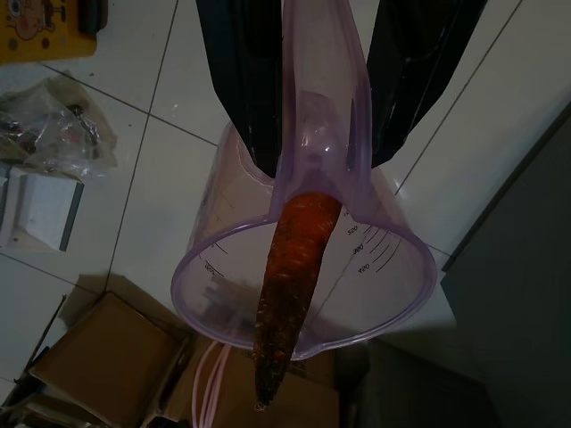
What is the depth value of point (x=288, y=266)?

Point (x=288, y=266) sits about 0.091 metres away.

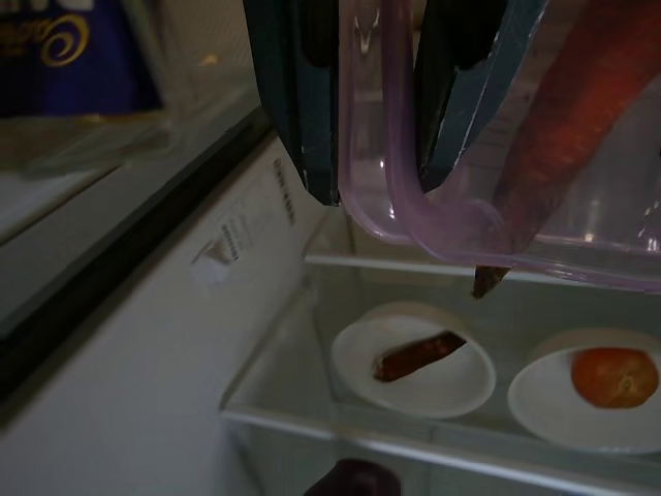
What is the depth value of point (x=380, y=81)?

Point (x=380, y=81) sits about 0.077 metres away.

